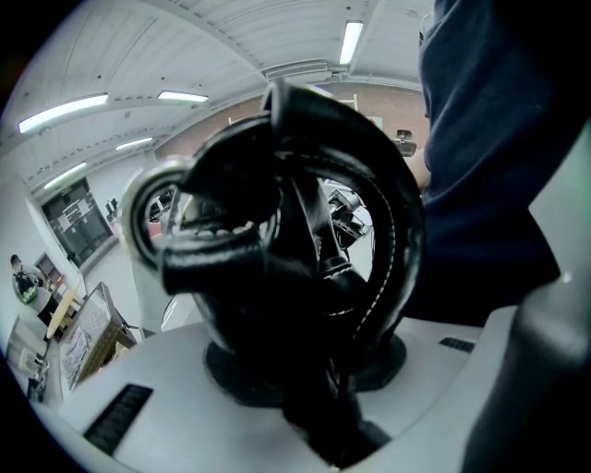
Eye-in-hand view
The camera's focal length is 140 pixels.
| front-most of the spot at (228, 121), the spot at (191, 153) | The spot at (228, 121). |
| depth at the spot at (228, 122) | 3.0 meters. |
| the spot at (214, 122) observed depth | 3.0 meters. |
| camera range to the spot at (189, 145) | 3.4 meters. |
| the spot at (200, 137) depth (from camera) | 3.2 meters. |
